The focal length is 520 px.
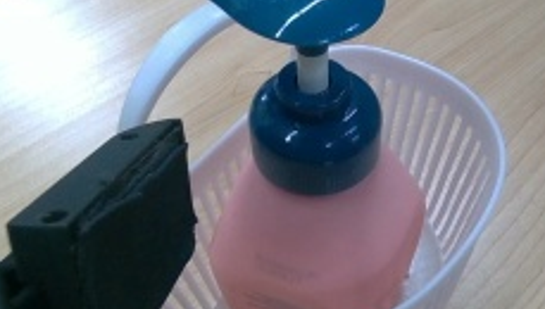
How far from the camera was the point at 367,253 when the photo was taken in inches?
6.17

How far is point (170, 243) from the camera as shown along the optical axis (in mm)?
97

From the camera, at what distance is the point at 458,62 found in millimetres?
344

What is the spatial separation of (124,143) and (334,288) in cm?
8.9

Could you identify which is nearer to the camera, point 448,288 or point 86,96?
point 448,288

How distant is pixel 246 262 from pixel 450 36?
0.870 feet

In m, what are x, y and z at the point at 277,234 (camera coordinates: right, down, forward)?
(0.002, 0.024, 0.157)

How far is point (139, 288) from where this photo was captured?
87 millimetres

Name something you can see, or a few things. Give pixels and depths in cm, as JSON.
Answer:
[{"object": "white slatted basket", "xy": [453, 181], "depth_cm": 21.7}]

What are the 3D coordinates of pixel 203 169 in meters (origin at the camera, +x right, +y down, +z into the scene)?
(-0.023, 0.005, 0.188)

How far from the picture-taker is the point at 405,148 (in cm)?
23.2

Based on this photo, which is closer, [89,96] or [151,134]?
[151,134]

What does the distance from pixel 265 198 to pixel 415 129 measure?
0.098m

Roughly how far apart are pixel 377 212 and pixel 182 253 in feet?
0.235

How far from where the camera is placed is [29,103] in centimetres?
35.3

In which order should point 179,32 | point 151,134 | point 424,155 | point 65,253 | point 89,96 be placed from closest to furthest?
point 65,253, point 151,134, point 179,32, point 424,155, point 89,96

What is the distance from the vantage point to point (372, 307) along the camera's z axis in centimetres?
16.8

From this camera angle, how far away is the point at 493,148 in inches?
7.08
